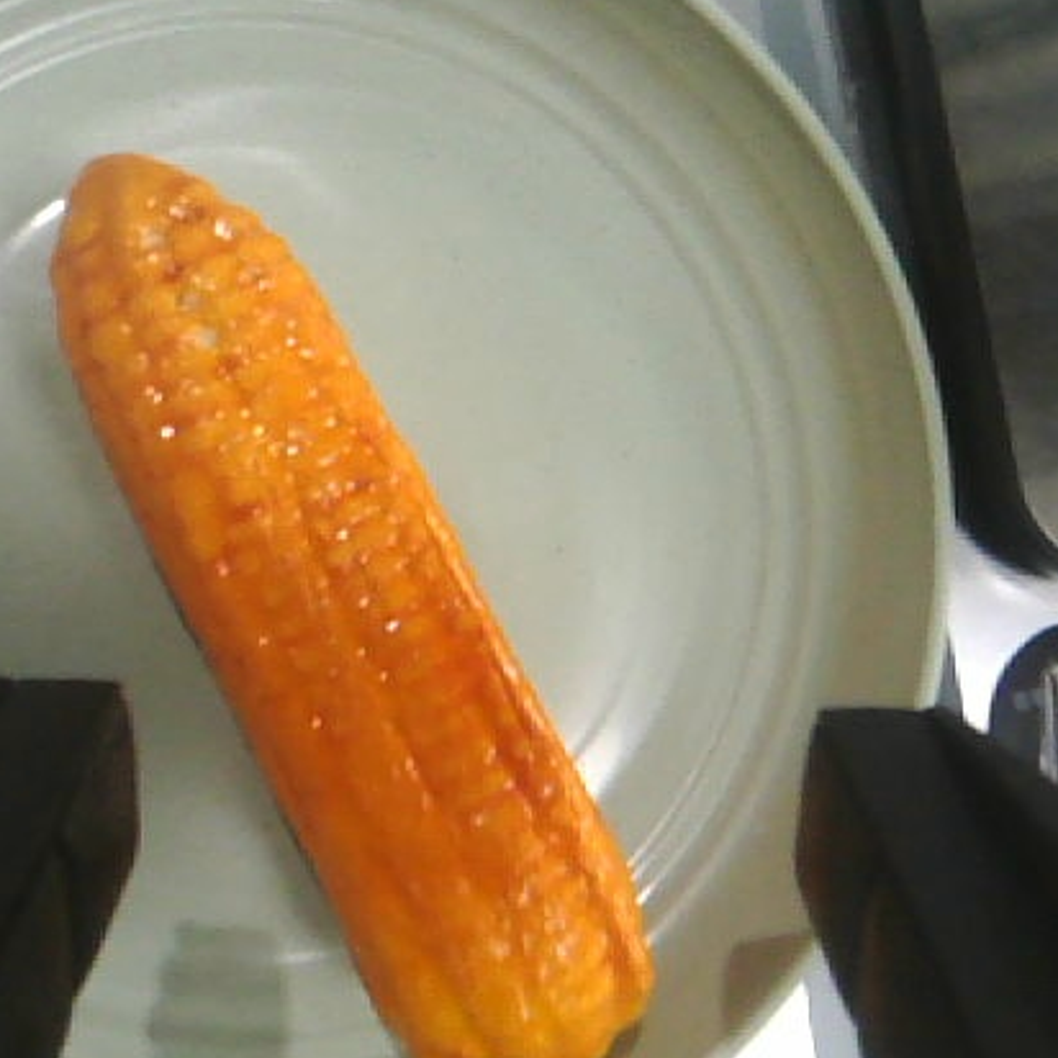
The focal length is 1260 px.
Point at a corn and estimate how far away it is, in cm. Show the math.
Position in the image: (445, 820)
Opposite edges: (219, 676), (463, 556)
Span in the image = √((463 - 219)² + (676 - 556)²) = 272 px
True span ≈ 3.6 cm
Depth = focal length · true span / span in the image = 1260 · 3.6 / 272 = 16.7 cm
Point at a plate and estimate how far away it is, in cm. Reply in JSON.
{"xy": [604, 268], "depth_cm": 21.4}
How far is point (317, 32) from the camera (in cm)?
20.6
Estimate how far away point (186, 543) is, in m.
0.16
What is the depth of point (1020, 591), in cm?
20.6
